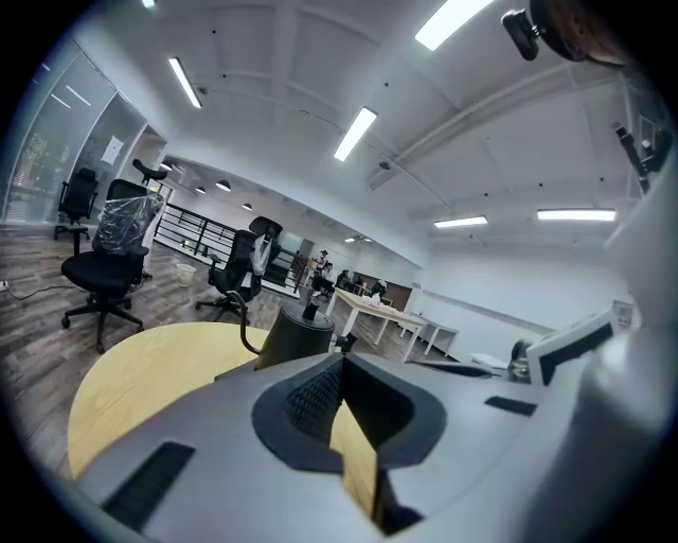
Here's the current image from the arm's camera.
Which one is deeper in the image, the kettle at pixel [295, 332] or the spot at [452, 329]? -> spot at [452, 329]
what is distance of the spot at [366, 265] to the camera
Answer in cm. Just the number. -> 664.7
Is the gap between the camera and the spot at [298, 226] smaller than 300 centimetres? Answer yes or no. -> No
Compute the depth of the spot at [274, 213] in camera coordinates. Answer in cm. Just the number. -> 537.4
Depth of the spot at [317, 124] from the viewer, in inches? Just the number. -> 111.6
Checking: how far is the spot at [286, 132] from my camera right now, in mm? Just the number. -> 3254
